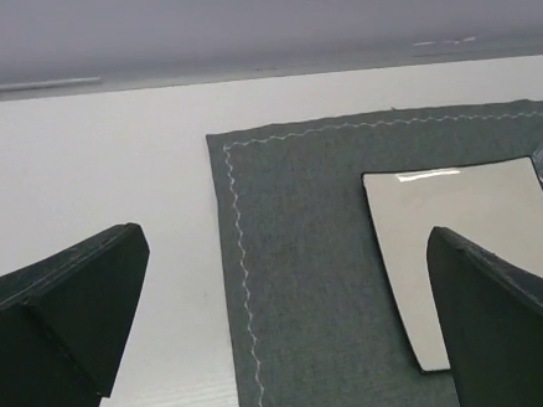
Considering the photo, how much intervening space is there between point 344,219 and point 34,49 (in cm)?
39.1

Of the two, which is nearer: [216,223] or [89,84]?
[216,223]

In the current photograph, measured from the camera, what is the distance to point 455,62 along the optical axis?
0.65 meters

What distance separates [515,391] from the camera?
0.09 meters

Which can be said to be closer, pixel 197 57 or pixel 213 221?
pixel 213 221

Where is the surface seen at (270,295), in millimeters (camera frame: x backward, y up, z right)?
(-475, -89, 0)

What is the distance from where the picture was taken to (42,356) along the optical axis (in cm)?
9.8

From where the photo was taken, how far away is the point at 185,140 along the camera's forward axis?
21.93 inches

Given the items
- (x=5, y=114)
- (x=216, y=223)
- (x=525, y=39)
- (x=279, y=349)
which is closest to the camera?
(x=279, y=349)

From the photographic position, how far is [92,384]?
0.12 m

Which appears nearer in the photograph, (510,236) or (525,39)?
(510,236)

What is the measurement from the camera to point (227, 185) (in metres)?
0.53

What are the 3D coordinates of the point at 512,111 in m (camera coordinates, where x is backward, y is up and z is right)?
(-0.611, 0.121, 0.315)

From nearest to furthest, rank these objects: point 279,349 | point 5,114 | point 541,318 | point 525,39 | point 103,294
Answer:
point 541,318, point 103,294, point 279,349, point 5,114, point 525,39

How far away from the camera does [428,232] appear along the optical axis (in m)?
0.51

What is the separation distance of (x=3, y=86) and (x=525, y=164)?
623 mm

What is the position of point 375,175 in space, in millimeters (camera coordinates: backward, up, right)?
(-540, 32, 116)

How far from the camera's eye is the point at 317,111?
0.59 metres

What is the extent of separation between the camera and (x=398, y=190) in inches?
21.04

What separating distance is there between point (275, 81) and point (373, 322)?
1.041 feet

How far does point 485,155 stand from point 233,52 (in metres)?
0.34

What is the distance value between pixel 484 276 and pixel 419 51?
0.61 meters

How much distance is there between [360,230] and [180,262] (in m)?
0.19
